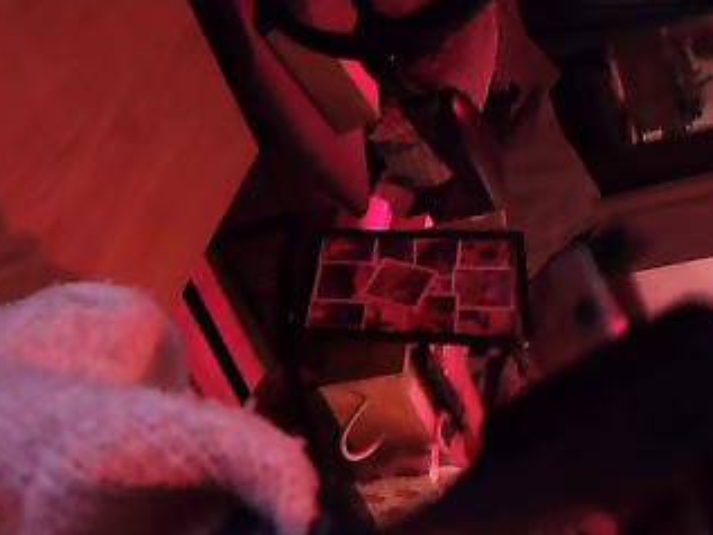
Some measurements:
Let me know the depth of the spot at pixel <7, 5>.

0.487 m.

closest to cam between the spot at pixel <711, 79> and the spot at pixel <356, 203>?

The spot at pixel <356, 203>.

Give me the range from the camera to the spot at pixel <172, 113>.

0.615 m.

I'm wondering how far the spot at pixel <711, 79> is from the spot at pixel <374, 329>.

1.841 m.

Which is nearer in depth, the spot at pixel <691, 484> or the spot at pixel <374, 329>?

The spot at pixel <691, 484>.

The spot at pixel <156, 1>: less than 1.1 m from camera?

Yes.

